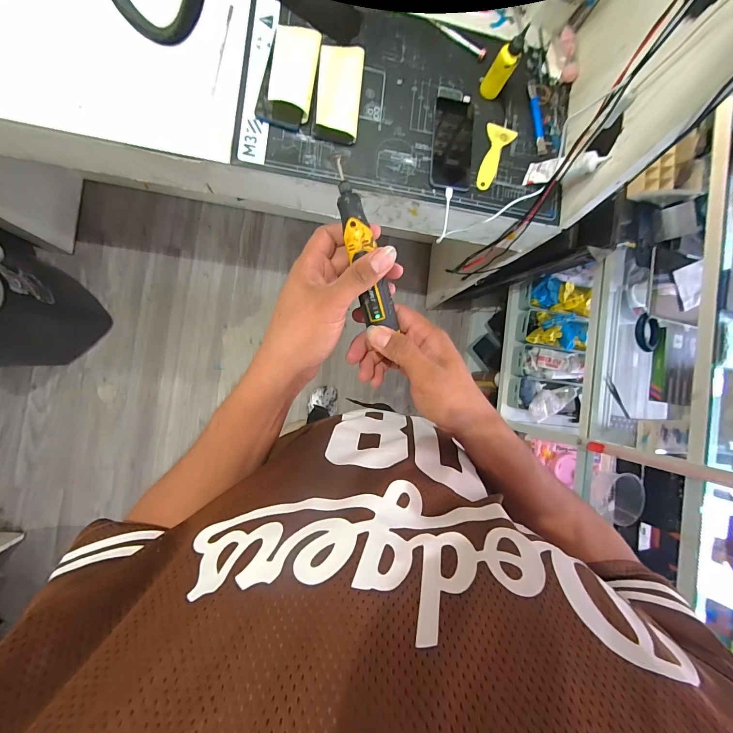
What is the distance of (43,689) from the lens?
154mm

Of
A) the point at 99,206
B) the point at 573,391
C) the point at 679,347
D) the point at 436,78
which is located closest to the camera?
the point at 436,78

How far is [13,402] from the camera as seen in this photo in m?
1.183

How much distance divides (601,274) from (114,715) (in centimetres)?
103.7

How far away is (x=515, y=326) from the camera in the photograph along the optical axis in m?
1.128

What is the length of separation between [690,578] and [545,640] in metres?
0.703

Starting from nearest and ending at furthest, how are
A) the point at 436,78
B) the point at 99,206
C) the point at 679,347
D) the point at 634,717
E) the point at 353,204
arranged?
the point at 634,717 → the point at 353,204 → the point at 436,78 → the point at 679,347 → the point at 99,206

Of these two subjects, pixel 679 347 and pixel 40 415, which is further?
pixel 40 415

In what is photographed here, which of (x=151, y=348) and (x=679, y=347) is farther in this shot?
(x=151, y=348)

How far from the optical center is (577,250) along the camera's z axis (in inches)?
32.40

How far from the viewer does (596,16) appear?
23.44 inches

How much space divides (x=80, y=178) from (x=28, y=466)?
990 millimetres

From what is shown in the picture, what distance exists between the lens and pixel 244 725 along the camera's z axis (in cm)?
12.5

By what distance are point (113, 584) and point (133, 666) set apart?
0.064 metres

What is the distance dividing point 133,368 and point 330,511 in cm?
133.6

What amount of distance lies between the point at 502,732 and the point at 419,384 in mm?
200

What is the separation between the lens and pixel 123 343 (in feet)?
4.127

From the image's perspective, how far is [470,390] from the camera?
0.304m

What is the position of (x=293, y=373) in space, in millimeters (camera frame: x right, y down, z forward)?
(-60, 5, 287)

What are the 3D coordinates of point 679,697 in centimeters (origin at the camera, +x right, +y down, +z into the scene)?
(13.3, 14.1, 14.9)

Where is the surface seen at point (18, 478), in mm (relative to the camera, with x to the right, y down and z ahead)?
(-1174, 376, 1183)

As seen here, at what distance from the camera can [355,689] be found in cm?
13.2
